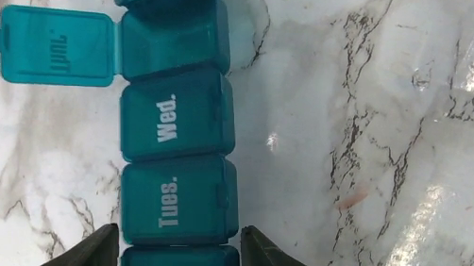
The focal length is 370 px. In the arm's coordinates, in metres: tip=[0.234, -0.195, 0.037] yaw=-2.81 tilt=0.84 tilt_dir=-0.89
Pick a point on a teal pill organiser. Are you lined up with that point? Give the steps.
Teal pill organiser: at (178, 202)
Spot straight below the gripper: (179, 234)
Gap right in the picture ≈ 0.008 m
Gap up in the picture ≈ 0.016 m
Picture right, in the arm's axes = (cos(yaw), sin(yaw)) = (cos(-2.81), sin(-2.81)) = (-0.946, -0.326)
Picture up, in the arm's axes = (-sin(yaw), cos(yaw)) = (0.326, -0.946)
Move = gap right · picture right + gap up · picture up = 0.008 · (-0.946, -0.326) + 0.016 · (0.326, -0.946) = (-0.002, -0.018) m
New position = tip + move = (0.234, -0.195) + (-0.002, -0.018) = (0.232, -0.213) m
Length of the move = √((-0.002)² + (-0.018)²) = 0.018 m
Lined up (within 0.02 m)? 0.018 < 0.02, so yes
